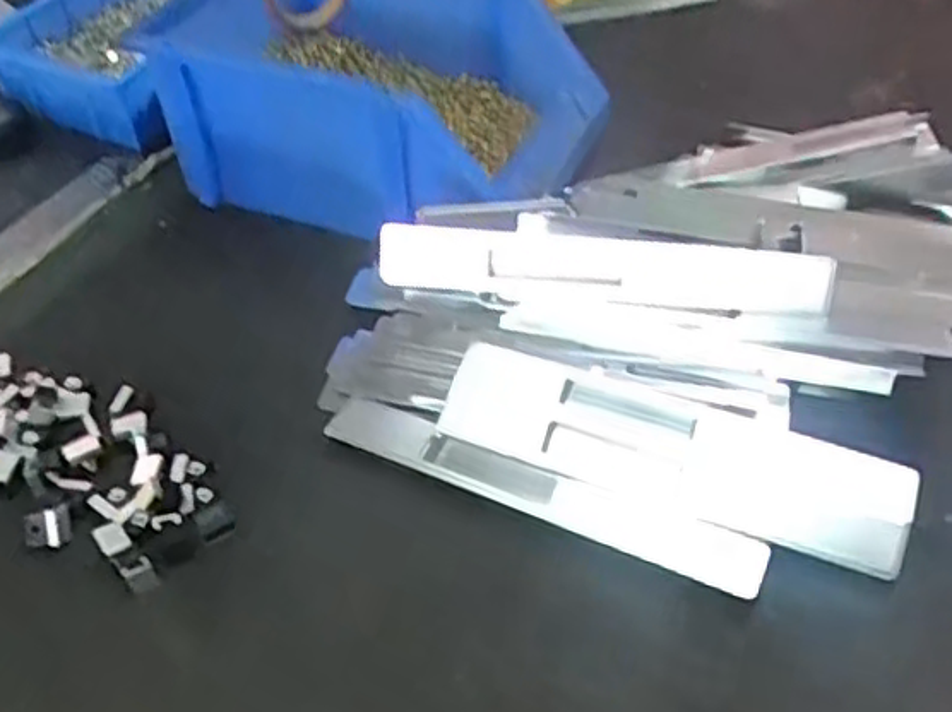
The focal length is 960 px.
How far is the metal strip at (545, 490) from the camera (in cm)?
44.1
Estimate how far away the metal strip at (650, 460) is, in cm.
44.2
